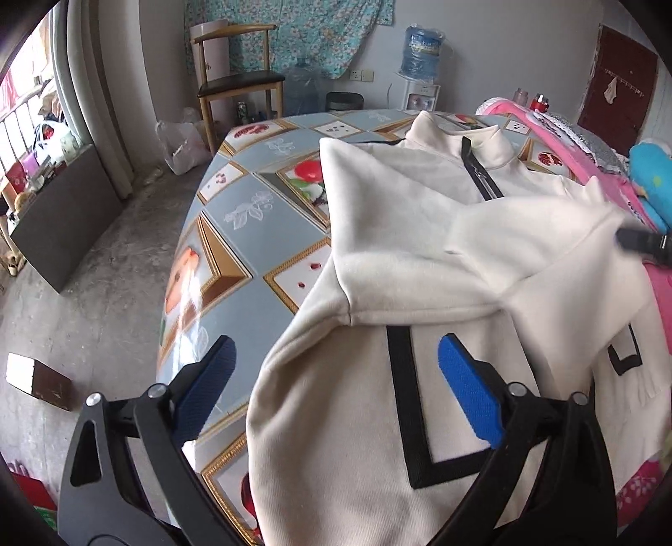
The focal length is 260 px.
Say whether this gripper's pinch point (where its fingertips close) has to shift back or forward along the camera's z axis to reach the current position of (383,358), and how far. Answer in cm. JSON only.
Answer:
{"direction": "forward", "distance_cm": 2.2}

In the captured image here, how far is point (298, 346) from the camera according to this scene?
0.459 feet

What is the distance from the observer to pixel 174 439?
0.048m

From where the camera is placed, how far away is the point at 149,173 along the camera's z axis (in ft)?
3.647

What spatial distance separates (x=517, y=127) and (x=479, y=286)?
561mm

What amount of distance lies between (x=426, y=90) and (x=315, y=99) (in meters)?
0.739

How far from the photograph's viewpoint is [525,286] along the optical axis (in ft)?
0.535

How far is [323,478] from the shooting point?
102mm

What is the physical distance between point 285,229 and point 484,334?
0.598ft

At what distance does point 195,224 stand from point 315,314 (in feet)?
0.615

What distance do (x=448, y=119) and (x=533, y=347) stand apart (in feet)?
1.648

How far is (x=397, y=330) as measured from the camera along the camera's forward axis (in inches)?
6.43

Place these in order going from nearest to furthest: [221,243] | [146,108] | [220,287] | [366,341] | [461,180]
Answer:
1. [366,341]
2. [220,287]
3. [221,243]
4. [461,180]
5. [146,108]

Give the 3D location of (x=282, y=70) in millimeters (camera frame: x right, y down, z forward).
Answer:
(-360, -1271, 1281)

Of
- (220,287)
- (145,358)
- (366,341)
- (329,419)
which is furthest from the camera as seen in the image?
(145,358)

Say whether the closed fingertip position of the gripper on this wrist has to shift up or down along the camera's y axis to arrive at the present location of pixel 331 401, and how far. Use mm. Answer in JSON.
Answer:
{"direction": "down", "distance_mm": 42}

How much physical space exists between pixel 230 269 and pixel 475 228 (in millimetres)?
215

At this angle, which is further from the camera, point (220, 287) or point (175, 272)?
point (175, 272)

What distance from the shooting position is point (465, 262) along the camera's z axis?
0.183 m

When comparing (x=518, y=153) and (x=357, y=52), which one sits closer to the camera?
(x=518, y=153)

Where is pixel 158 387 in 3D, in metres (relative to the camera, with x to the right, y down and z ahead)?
(-0.058, 0.040, 0.062)

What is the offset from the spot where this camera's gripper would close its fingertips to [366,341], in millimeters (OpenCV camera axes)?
(18, 12, 27)

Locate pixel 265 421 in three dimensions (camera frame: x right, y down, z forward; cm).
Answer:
(-3.9, 8.4, 11.8)

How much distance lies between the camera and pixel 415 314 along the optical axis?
0.154 meters

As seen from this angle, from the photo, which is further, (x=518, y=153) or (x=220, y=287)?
(x=518, y=153)

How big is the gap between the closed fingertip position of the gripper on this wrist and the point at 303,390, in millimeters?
39

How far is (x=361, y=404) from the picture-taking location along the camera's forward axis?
5.27 inches
